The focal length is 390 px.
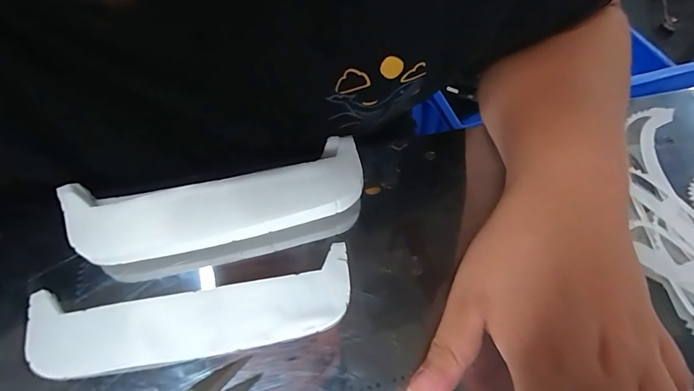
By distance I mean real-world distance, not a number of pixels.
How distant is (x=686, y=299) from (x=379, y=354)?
0.208 m

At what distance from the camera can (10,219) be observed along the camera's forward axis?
276 millimetres

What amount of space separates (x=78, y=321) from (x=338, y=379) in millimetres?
162

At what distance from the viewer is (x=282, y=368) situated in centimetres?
22.9

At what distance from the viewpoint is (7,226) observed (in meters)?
0.273

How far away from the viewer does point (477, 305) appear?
0.205m

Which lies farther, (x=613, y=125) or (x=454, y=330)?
(x=613, y=125)

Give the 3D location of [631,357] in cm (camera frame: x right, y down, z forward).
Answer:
(13.4, 7.6, 18.2)

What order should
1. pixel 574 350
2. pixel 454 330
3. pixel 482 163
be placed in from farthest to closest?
1. pixel 482 163
2. pixel 454 330
3. pixel 574 350

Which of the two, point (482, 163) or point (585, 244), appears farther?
point (482, 163)

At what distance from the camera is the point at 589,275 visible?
0.186 m

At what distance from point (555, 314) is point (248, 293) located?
0.566 feet

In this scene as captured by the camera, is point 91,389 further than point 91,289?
No

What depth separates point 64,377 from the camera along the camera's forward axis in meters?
0.223

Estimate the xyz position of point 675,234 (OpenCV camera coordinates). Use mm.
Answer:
(234, 28, 276)

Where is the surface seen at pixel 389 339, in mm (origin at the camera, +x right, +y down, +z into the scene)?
(27, 89, 240)

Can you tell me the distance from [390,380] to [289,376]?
59 millimetres

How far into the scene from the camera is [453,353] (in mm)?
208

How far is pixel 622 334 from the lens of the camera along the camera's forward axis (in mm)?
183

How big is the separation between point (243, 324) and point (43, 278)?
0.138 metres

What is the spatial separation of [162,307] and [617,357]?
0.248m

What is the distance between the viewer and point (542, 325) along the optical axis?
18.2cm

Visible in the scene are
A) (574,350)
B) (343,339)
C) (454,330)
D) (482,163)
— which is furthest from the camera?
(482,163)
